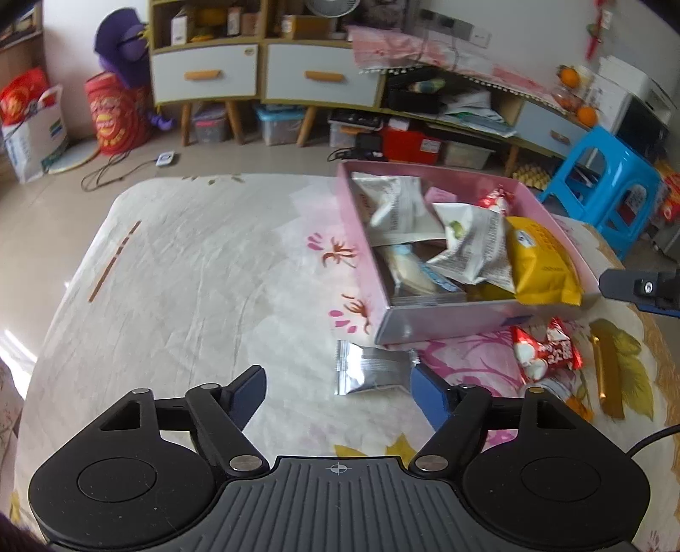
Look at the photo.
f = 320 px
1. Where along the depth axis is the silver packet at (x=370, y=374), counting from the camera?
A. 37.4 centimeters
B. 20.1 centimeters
B
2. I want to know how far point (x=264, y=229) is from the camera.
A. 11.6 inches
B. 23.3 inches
A
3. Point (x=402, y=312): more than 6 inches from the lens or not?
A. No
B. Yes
B
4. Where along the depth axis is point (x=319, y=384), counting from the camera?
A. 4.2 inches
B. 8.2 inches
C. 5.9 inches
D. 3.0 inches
B
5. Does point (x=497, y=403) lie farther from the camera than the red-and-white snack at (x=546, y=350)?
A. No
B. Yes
A
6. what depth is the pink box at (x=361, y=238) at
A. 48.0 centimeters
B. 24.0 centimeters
B
